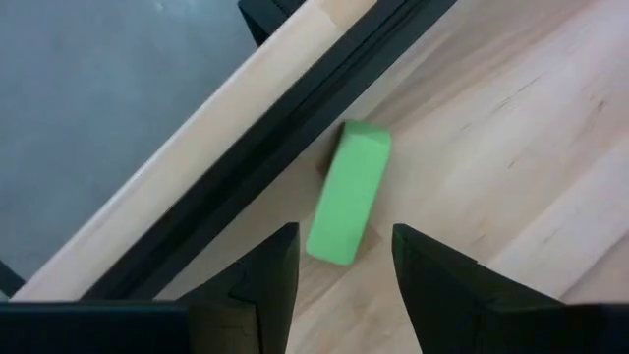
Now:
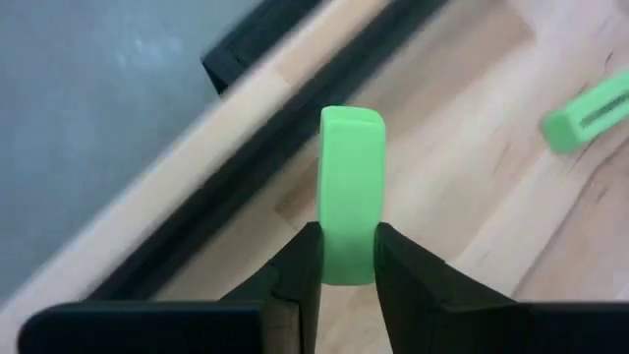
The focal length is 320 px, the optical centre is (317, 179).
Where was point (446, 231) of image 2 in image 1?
[514, 209]
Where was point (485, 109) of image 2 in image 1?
[579, 67]
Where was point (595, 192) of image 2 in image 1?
out of view
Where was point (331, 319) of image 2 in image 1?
[379, 292]
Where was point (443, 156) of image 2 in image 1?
[520, 123]
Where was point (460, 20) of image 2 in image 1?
out of view
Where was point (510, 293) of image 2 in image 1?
[582, 280]
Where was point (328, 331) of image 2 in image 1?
[376, 305]
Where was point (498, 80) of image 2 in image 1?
[603, 29]
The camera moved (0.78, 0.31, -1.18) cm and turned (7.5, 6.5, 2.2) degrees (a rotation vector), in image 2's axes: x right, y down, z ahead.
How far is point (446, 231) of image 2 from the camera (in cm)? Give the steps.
Same point in image 1: (514, 209)
Lens distortion: small
Corrected for the turn = (514, 209) rotated by (-7.5, -6.5, -2.2) degrees = (472, 242)
Disparity in x = 472 - 446 = 26 px
Pixels from centre = 472 - 317 = 155 px
Depth = (focal length * move right - pixels from centre * move ahead) / disparity = (320 * 0.78 - 155 * (-1.18)) / 26 = (249.6 - (-182.9)) / 26 = 432.5 / 26 = 16.6 cm
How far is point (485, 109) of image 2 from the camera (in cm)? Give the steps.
Same point in image 1: (579, 67)
Lens distortion: small
Corrected for the turn = (579, 67) rotated by (-7.5, -6.5, -2.2) degrees = (512, 111)
Disparity in x = 512 - 485 = 27 px
Pixels from centre = 512 - 317 = 195 px
Depth = (focal length * move right - pixels from centre * move ahead) / disparity = (320 * 0.78 - 195 * (-1.18)) / 27 = (249.6 - (-230.1)) / 27 = 479.7 / 27 = 17.8 cm
